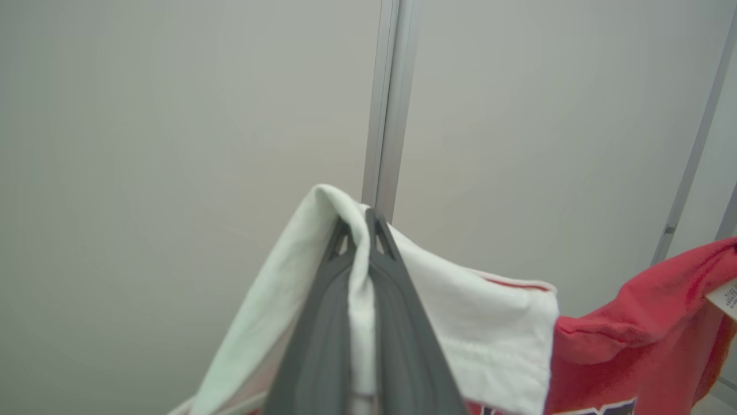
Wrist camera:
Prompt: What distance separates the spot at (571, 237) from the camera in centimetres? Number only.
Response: 68.0

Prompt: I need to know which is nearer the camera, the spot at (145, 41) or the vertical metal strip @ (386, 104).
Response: spot at (145, 41)

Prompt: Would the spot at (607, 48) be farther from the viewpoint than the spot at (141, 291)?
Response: yes

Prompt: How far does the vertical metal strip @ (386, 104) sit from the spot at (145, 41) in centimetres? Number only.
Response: 33.7

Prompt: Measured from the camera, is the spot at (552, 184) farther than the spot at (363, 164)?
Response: yes

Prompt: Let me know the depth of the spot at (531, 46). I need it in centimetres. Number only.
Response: 52.1

